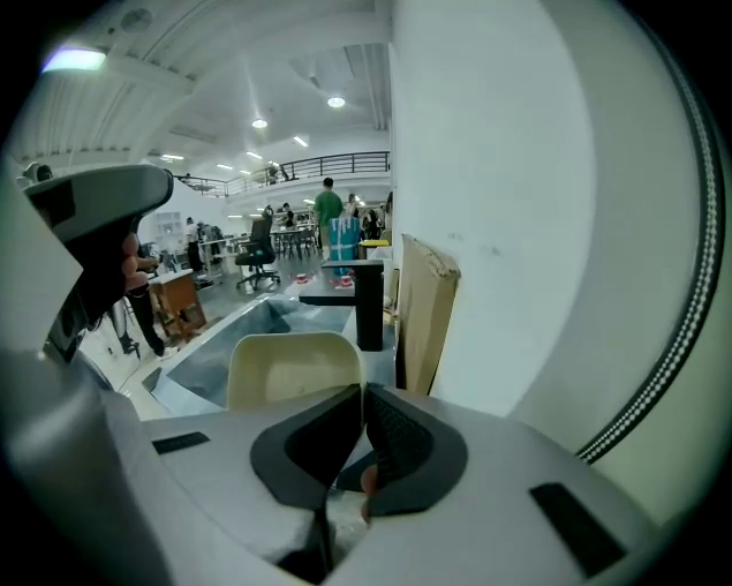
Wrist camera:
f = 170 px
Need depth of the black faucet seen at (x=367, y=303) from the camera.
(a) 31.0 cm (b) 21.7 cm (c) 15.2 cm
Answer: a
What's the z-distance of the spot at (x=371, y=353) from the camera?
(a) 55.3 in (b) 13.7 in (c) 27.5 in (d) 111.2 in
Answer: b
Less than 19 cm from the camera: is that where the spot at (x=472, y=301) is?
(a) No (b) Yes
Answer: b
